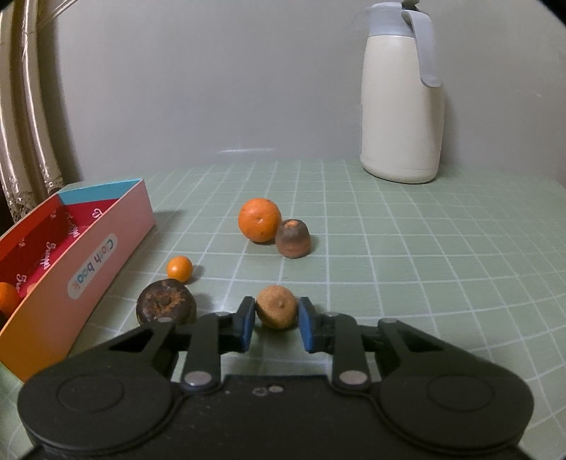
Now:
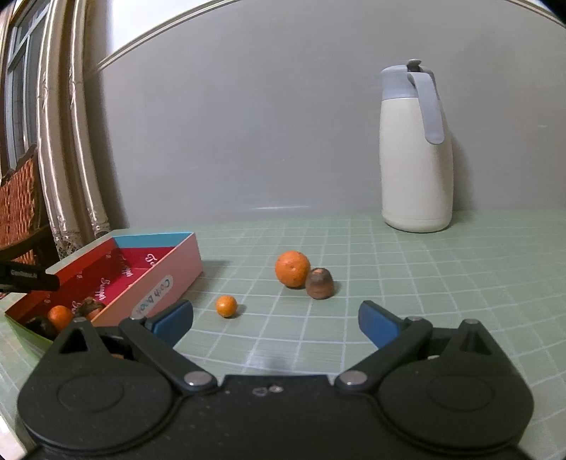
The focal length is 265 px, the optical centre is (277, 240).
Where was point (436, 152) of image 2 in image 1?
[428, 97]
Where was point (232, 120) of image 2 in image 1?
[194, 56]
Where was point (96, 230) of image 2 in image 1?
[49, 187]
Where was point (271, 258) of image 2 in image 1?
[233, 207]
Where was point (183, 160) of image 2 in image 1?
[138, 102]
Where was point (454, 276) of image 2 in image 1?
[448, 236]
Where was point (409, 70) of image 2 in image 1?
[404, 8]
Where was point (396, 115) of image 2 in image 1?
[384, 53]
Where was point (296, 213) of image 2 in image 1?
[263, 156]
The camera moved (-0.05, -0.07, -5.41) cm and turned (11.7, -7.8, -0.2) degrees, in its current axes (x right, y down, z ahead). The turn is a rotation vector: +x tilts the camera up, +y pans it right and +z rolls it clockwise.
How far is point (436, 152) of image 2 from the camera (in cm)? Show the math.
In image 1: (428, 97)
Lens distortion: too large to triangulate
Depth ≈ 32.2 cm
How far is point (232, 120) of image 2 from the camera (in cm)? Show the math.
In image 1: (194, 56)
Lens distortion: too large to triangulate
Depth ≈ 53.3 cm
